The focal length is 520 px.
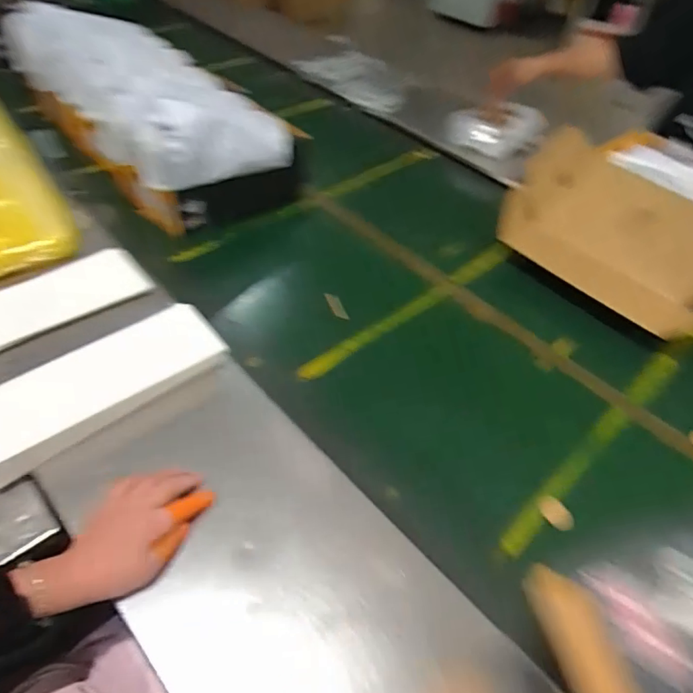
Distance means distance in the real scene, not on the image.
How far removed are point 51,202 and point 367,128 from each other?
0.812 m

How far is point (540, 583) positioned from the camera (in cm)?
42.5

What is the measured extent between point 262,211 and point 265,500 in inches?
23.93

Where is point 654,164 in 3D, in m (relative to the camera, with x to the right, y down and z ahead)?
(0.631, -0.372, 1.044)

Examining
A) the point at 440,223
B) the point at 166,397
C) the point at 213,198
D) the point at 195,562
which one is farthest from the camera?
the point at 440,223

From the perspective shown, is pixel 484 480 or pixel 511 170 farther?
pixel 511 170

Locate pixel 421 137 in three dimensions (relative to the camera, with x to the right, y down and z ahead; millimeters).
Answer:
(200, -557, 1363)

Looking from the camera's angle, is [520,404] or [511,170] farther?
[511,170]

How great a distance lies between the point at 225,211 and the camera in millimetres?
989

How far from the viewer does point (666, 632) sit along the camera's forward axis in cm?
25.4

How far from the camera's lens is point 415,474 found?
0.848m

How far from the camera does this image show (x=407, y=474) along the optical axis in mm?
851

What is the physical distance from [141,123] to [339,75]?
0.903 meters

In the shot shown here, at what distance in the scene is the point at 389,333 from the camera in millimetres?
837

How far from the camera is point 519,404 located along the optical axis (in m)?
0.780

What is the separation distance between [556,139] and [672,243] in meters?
0.383

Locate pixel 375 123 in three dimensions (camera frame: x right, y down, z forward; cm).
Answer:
(8.1, -62.0, 142.2)

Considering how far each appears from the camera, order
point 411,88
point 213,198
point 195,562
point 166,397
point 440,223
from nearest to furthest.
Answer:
1. point 195,562
2. point 166,397
3. point 213,198
4. point 440,223
5. point 411,88

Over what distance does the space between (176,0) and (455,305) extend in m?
2.075

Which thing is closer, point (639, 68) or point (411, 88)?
point (639, 68)

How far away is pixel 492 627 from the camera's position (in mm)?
563

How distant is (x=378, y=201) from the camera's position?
1.197 metres

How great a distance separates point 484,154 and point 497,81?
0.365m
